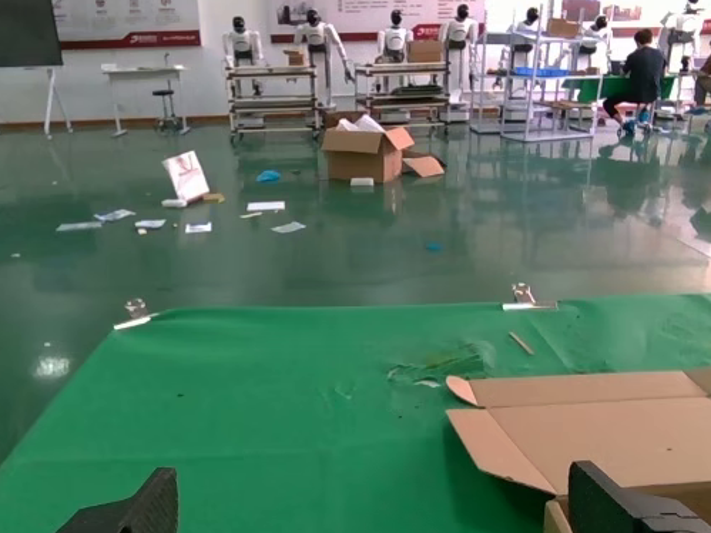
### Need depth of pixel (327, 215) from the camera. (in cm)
Roughly 356.2cm.

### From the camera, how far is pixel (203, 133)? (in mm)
I'd say 5821mm.

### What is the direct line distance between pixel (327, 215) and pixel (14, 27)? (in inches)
Looks like 162.3in.

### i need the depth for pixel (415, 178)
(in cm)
About 432.3cm from the camera.

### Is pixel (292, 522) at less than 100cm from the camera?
yep

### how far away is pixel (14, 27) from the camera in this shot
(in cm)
About 531.4cm from the camera.

